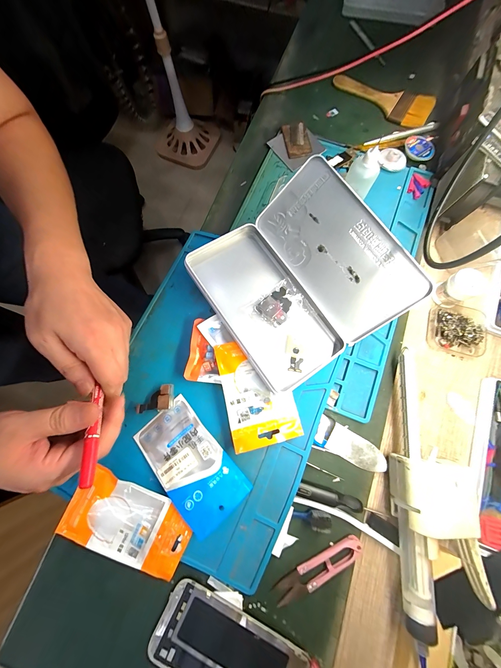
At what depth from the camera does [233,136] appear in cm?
129.2

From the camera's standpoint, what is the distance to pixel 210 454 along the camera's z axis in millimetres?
253

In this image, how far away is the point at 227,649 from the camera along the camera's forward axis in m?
0.233

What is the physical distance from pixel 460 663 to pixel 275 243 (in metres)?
0.464

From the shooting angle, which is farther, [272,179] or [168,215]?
[168,215]

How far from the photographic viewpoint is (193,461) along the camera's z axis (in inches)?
9.89

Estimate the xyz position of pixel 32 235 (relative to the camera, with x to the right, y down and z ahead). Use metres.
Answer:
(-0.207, -0.094, 0.230)

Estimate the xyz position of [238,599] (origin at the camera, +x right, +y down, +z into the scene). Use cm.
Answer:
(-1.2, 26.6, 24.2)

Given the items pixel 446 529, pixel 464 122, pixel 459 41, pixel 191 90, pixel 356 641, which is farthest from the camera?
pixel 191 90

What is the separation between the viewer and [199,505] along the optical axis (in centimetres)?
24.1

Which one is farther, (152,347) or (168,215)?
(168,215)

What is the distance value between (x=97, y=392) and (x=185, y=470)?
11.7 centimetres

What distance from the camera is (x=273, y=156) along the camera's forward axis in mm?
372

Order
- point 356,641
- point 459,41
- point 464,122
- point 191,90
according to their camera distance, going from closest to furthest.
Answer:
1. point 356,641
2. point 464,122
3. point 459,41
4. point 191,90

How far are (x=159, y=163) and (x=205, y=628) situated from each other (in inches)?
66.27

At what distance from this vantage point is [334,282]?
28.5 cm

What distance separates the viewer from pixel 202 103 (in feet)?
4.193

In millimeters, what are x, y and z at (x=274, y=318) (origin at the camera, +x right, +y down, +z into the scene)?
(28, -18, 279)

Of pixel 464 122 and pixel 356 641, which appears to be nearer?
pixel 356 641

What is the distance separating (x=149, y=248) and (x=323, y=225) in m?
1.128

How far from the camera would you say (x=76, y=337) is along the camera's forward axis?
209 mm

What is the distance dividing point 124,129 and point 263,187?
4.687 feet

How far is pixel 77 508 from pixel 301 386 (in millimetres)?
261
